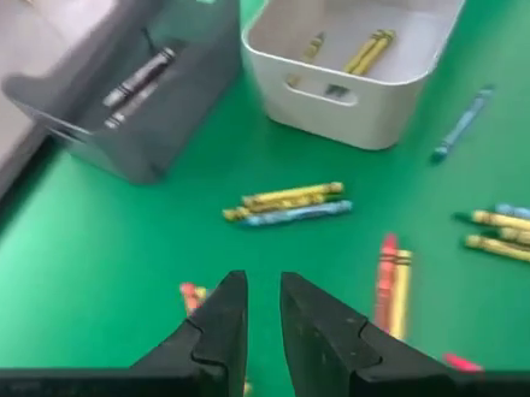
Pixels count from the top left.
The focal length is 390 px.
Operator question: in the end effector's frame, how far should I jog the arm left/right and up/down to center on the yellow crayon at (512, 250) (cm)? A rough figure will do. right 18, then down 5
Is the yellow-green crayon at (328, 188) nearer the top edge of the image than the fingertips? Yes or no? Yes
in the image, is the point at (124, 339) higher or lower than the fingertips Lower
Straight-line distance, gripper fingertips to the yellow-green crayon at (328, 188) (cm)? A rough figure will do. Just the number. 21
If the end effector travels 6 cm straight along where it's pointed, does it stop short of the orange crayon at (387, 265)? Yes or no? Yes
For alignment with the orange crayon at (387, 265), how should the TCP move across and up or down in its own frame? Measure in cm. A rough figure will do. right 10, then down 7
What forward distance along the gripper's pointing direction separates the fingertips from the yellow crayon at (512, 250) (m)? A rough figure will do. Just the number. 0.14
